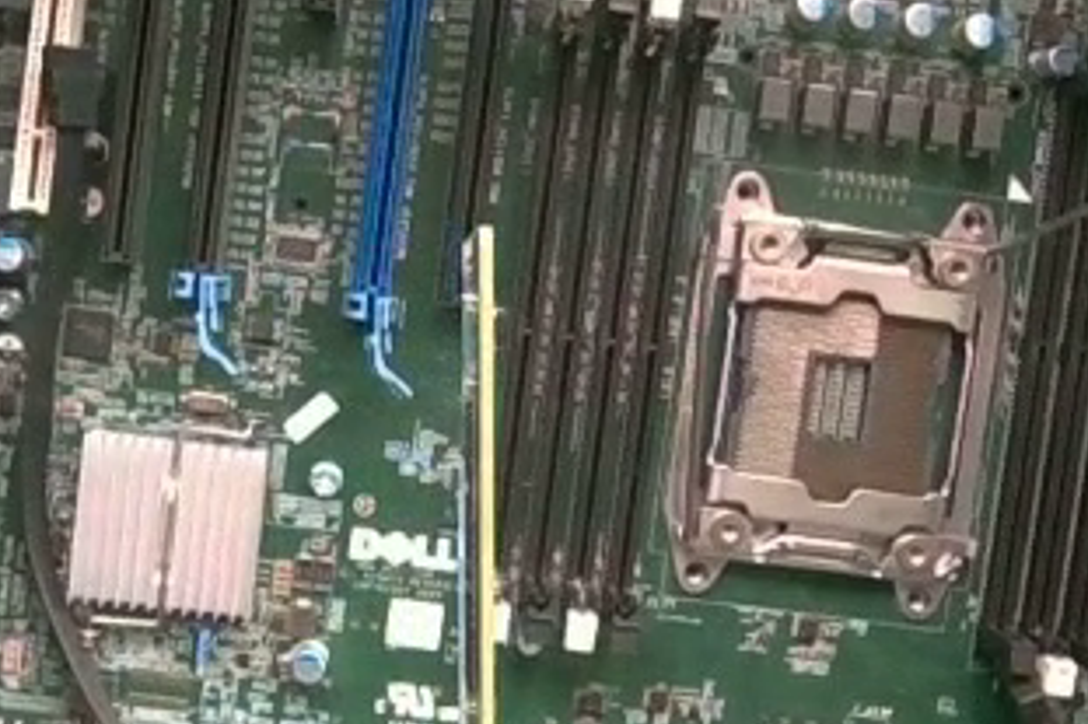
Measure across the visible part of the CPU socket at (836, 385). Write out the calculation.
Actual size ~ 8.3 cm
Edges: (814, 569), (856, 229)
Size in pixels = sqrt((856 - 814)**2 + (569 - 229)**2) = 343 px
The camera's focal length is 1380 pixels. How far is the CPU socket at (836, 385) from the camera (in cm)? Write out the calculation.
Distance = focal length * actual size / size in pixels = 1380 * 8.3 / 343 = 33.4 cm
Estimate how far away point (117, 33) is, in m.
0.333
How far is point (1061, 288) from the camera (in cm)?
33.6
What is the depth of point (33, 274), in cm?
33.5
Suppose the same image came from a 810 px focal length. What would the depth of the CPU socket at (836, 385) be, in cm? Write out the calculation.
Distance = focal length * actual size / size in pixels = 810 * 8.3 / 343 = 19.6 cm
